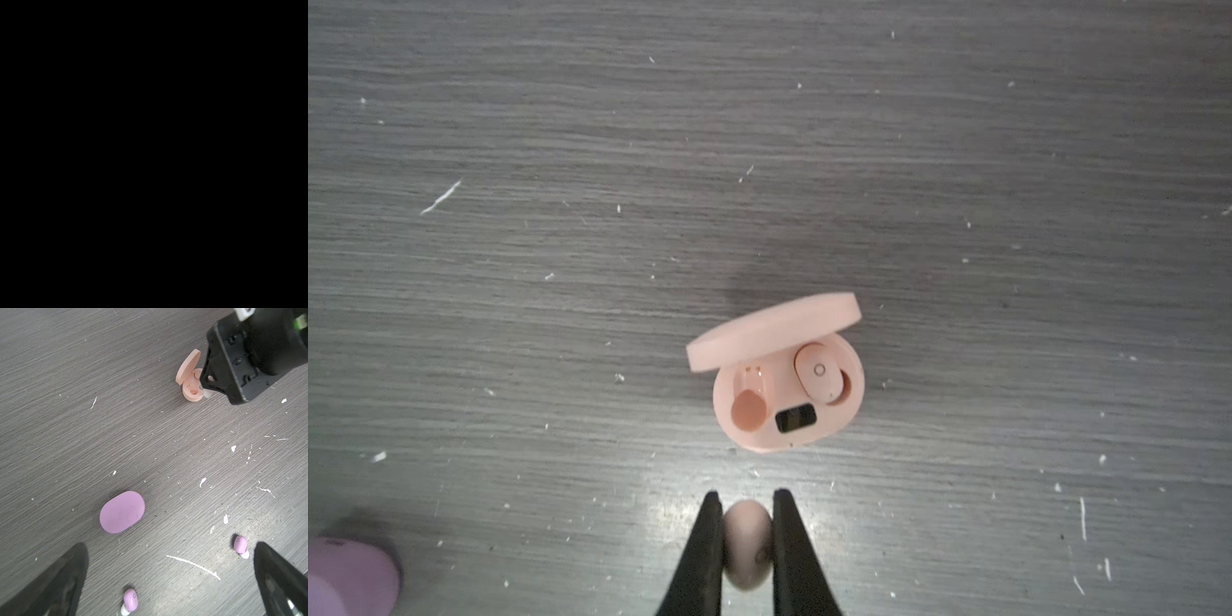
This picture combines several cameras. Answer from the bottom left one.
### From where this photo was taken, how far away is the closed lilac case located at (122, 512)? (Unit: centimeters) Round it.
~22 centimeters

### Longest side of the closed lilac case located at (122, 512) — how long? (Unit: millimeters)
~60 millimeters

